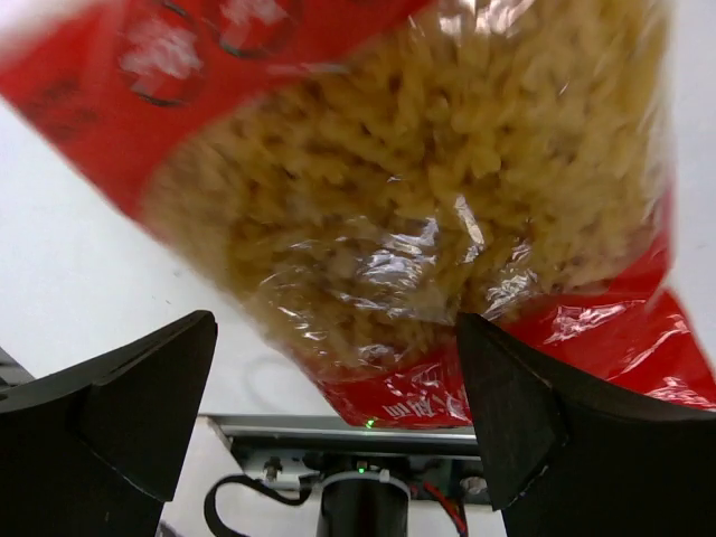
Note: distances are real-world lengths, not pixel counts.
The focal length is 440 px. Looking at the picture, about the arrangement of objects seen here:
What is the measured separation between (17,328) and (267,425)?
0.169 metres

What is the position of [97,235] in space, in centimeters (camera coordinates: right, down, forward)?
(-11.7, -1.7, 20.3)

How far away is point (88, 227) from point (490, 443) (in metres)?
0.191

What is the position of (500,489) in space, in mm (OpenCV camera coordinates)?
(36, 52, 105)

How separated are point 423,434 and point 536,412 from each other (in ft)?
0.743

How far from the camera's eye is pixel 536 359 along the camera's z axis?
0.098 m

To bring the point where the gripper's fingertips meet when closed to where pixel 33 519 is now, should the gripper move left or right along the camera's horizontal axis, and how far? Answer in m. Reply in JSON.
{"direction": "left", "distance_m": 0.046}

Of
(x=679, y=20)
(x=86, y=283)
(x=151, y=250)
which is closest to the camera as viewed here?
(x=679, y=20)

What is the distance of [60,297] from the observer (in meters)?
0.238

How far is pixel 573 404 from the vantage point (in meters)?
0.072

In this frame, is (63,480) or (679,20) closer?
(63,480)

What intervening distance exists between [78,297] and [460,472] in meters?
0.270

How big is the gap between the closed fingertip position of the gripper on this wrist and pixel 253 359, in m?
0.123

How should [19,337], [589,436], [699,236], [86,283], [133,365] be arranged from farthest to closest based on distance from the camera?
[19,337]
[86,283]
[699,236]
[133,365]
[589,436]

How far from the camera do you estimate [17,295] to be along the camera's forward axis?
9.53 inches

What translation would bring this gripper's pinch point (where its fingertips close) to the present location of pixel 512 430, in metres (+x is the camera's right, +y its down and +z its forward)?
(0.041, 0.018, -0.053)

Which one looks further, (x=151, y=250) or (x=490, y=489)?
(x=151, y=250)

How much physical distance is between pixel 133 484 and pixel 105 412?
0.072ft

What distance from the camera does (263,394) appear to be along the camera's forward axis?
0.282m

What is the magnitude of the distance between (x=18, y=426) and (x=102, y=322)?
210 mm

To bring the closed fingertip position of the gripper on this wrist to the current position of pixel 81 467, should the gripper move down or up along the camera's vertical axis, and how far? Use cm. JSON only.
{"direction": "down", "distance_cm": 1.8}

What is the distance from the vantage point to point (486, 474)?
0.382 ft

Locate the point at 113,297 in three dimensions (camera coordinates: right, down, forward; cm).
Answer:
(-12.6, 1.3, 23.3)

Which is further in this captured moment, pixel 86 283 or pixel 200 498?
pixel 200 498

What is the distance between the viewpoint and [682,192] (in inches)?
6.14

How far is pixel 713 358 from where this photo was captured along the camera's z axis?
20.6 centimetres

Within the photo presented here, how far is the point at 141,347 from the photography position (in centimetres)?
10.7
